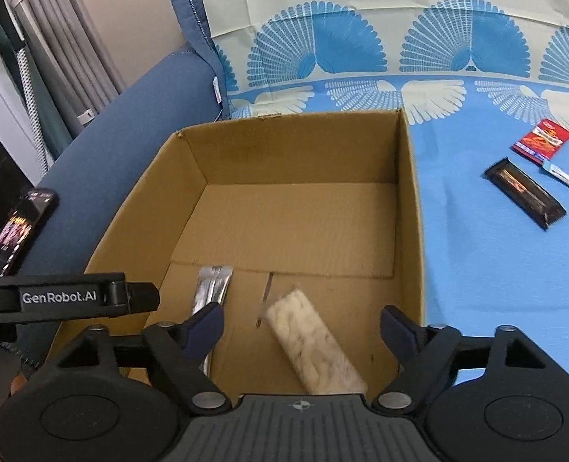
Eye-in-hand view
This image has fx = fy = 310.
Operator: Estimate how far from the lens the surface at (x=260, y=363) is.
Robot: 270 millimetres
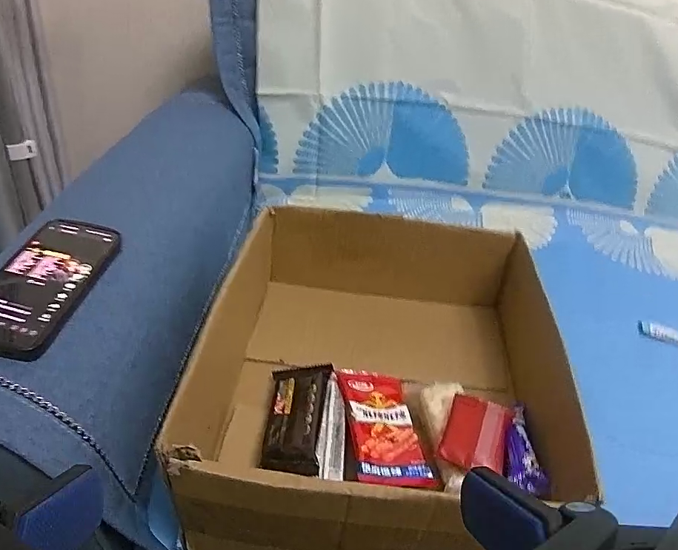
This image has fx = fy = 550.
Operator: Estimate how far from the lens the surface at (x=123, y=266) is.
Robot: 438 millimetres
